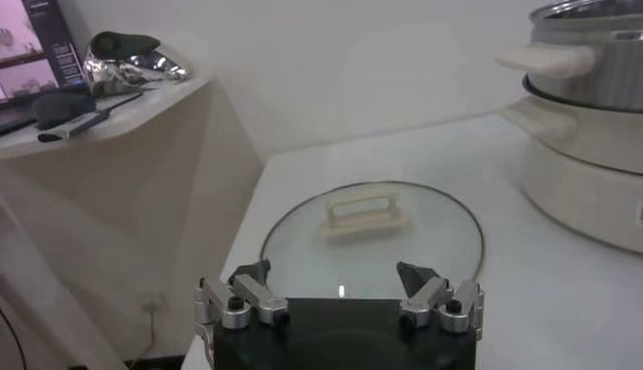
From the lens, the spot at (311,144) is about 75 centimeters away.
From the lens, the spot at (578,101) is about 30 centimeters away.
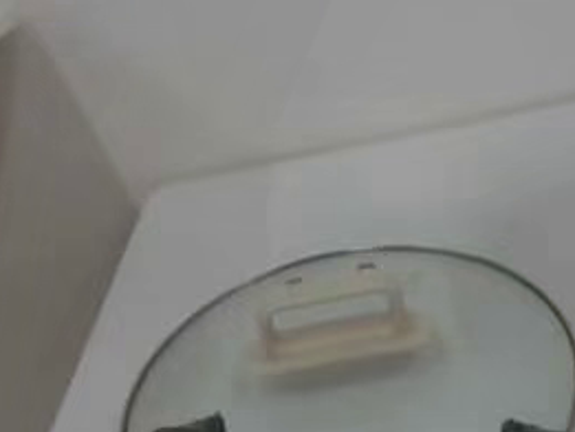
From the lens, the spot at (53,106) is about 76 centimeters away.
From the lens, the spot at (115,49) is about 73 centimeters away.
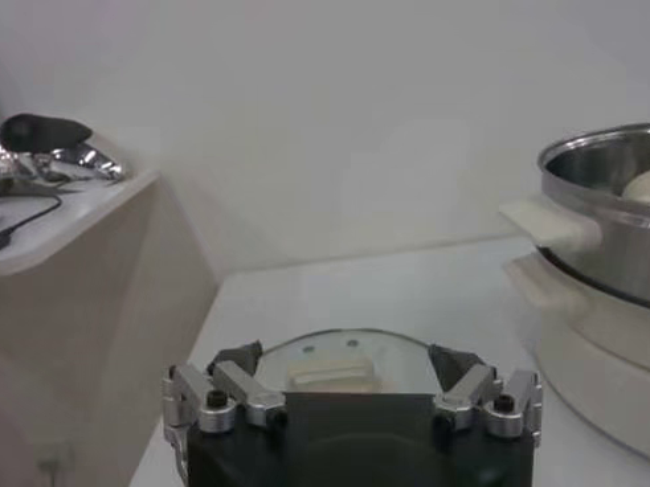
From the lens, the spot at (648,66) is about 62 centimeters away.
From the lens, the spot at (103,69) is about 66 centimeters away.
